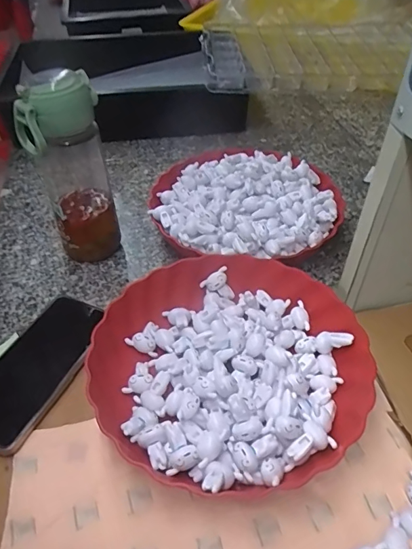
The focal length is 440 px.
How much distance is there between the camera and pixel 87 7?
1232 millimetres

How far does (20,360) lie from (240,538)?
25.0 cm

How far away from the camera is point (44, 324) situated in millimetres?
453

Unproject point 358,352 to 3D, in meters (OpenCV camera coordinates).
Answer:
(0.136, 0.070, 0.393)

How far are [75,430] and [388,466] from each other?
264 mm

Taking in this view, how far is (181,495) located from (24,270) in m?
0.33

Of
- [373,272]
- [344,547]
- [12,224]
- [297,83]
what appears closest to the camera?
[344,547]

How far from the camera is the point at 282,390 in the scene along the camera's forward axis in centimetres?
36.3

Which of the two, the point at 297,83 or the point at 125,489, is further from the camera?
the point at 297,83

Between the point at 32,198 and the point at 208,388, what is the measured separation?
1.379ft

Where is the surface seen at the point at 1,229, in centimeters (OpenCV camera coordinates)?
(-27.0, -6.0, 58.3)

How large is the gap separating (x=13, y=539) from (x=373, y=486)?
0.901 ft

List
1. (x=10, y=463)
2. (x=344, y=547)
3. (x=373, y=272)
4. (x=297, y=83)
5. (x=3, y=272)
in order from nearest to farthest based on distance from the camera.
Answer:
(x=344, y=547) → (x=10, y=463) → (x=373, y=272) → (x=3, y=272) → (x=297, y=83)

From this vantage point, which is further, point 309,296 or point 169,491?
point 309,296

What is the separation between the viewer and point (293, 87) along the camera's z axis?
717 mm

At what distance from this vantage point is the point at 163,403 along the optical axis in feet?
1.26

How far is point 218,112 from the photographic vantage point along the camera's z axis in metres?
0.77

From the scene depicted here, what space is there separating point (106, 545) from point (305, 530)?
5.79 inches

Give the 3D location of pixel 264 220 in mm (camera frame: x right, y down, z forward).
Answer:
(69, -64, 521)

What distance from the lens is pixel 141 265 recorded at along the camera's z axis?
1.778 feet

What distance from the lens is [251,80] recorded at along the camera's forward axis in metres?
0.70

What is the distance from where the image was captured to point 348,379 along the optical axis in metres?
0.40

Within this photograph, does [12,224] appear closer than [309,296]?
No
